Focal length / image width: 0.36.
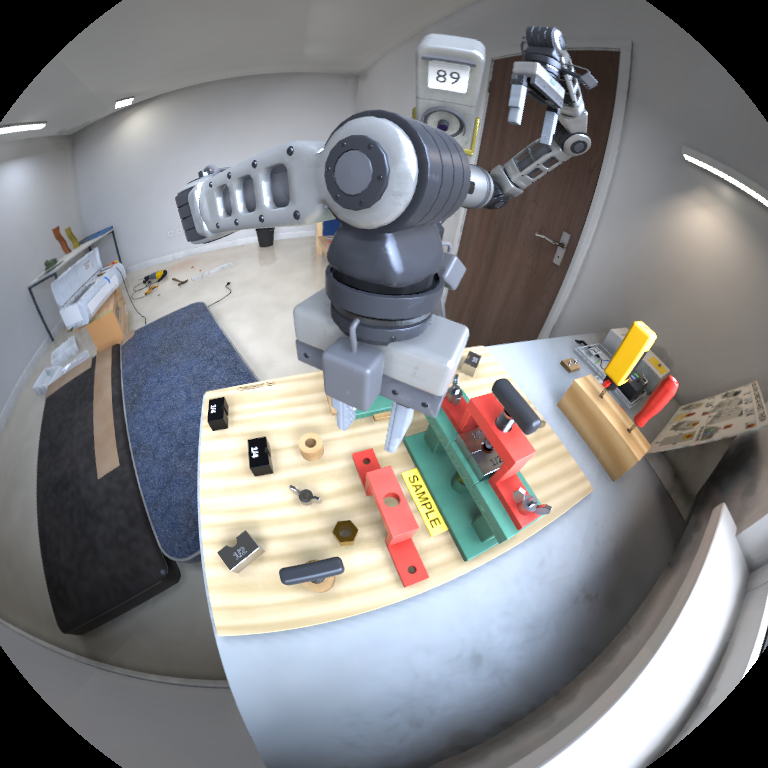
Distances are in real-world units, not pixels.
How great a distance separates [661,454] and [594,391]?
0.284 m

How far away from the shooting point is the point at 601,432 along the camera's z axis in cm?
37.9

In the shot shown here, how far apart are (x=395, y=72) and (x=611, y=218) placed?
2591 mm

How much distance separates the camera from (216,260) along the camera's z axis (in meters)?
2.971

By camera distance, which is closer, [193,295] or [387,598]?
[387,598]

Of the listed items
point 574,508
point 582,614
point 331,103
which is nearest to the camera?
point 582,614

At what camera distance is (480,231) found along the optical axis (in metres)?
1.342

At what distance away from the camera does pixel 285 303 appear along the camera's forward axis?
223.5cm

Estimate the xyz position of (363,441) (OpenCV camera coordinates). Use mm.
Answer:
(-28, 77, 370)

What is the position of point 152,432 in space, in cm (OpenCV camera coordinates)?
(-115.0, 24.1, 104.3)

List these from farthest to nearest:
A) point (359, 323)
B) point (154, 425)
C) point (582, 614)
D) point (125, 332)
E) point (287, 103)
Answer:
point (287, 103), point (125, 332), point (154, 425), point (582, 614), point (359, 323)

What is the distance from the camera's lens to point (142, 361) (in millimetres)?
1369

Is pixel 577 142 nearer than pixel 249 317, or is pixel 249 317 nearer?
pixel 577 142

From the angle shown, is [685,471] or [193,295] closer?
[685,471]

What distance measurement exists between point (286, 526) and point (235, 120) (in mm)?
4397

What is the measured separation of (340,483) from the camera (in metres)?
0.323

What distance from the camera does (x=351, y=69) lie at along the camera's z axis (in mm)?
1890

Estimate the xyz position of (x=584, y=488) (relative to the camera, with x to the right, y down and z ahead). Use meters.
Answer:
(0.310, 0.162, 0.335)

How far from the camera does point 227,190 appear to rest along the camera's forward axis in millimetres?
166

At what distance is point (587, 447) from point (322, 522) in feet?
1.502

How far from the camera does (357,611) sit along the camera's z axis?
0.217 meters

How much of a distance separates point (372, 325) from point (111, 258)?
5.139m

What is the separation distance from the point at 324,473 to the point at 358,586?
5.66 inches
